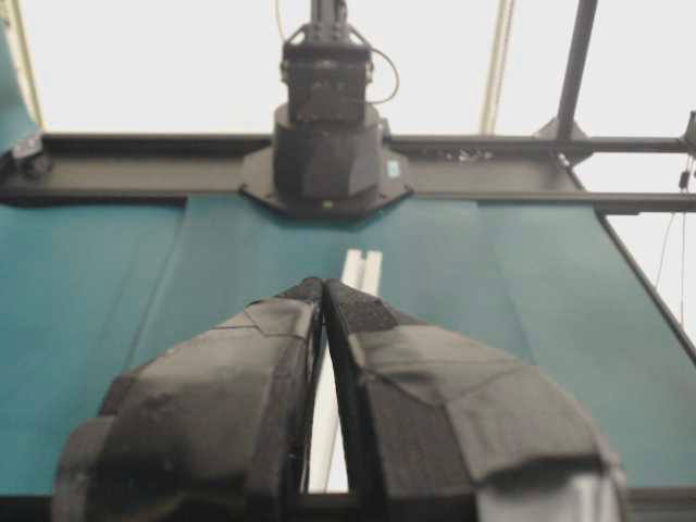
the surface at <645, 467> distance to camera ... 41.9 cm
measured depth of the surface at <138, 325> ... 54.6 cm
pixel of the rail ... <359, 271>
